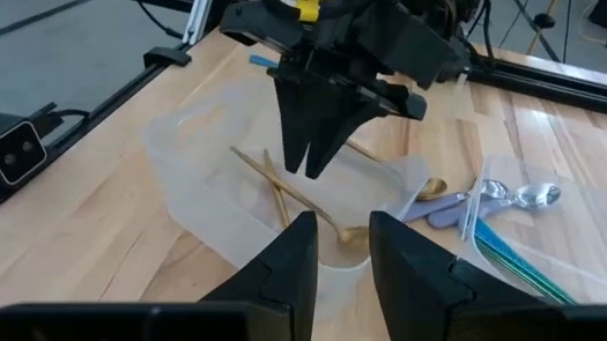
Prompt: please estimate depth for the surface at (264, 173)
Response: 0.381 meters

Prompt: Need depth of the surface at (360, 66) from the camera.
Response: 0.261 meters

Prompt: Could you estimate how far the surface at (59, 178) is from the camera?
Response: 0.346 meters

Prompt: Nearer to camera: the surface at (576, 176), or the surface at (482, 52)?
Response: The surface at (576, 176)

